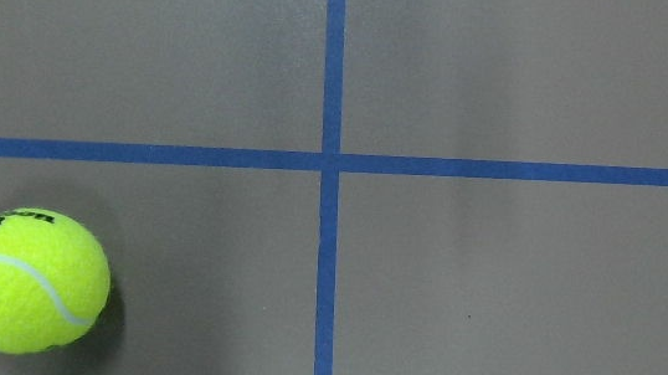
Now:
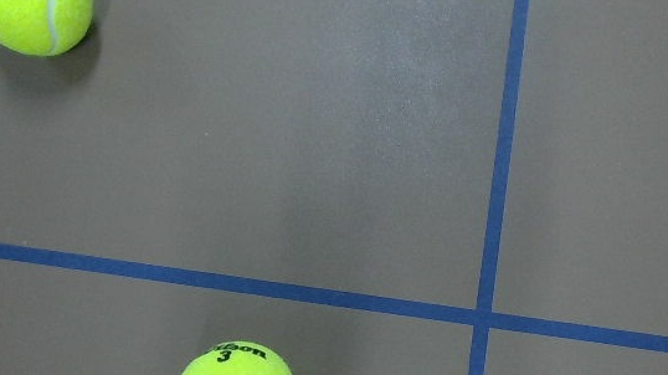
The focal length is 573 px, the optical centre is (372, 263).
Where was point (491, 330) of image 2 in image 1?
[341, 174]
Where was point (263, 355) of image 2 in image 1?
[50, 220]
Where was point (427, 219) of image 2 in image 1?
[254, 48]
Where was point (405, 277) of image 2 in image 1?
[234, 121]
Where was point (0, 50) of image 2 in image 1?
out of view
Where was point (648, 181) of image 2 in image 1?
out of view
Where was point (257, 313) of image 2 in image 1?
[57, 180]
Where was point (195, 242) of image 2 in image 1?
out of view
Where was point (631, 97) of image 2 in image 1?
out of view
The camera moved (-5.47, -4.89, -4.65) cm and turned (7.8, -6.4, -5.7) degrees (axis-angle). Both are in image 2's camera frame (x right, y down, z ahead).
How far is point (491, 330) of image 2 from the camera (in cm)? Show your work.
Match in image 1: (341, 174)
Lens distortion: small
Corrected for the turn = (341, 174) rotated by (-7.8, 6.4, 5.7) degrees = (410, 253)
Parallax in x = 410 - 491 = -81 px
Pixels from centre = 410 - 372 = 38 px
Depth = (focal length × move right - pixels from centre × move ahead) / parallax = (573 × (-5.47) - 38 × (-4.65)) / (-81) = (-3134.31 - (-176.7)) / (-81) = -2957.61 / (-81) = 36.5 cm
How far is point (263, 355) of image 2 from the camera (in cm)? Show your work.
Match in image 1: (50, 220)
Lens distortion: small
Corrected for the turn = (50, 220) rotated by (-7.8, 6.4, 5.7) degrees = (132, 271)
Parallax in x = 132 - 263 = -131 px
Pixels from centre = 132 - 372 = -240 px
Depth = (focal length × move right - pixels from centre × move ahead) / parallax = (573 × (-5.47) - (-240) × (-4.65)) / (-131) = (-3134.31 - 1116) / (-131) = -4250.31 / (-131) = 32.4 cm
